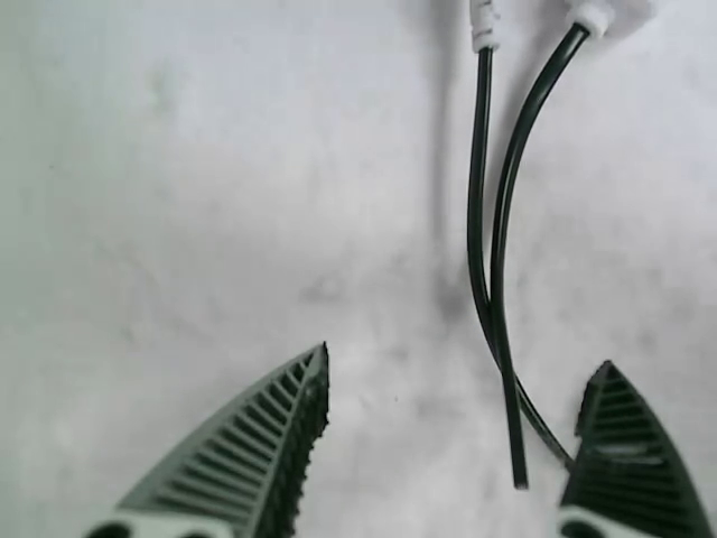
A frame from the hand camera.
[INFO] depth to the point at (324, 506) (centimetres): 15
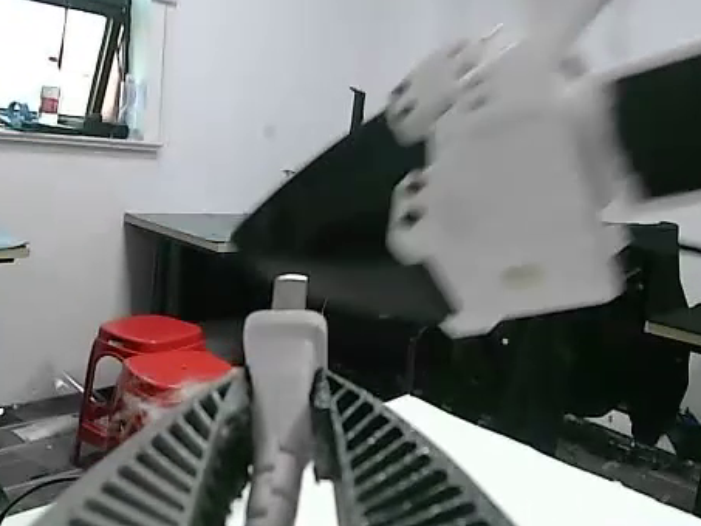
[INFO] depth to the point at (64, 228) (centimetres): 227
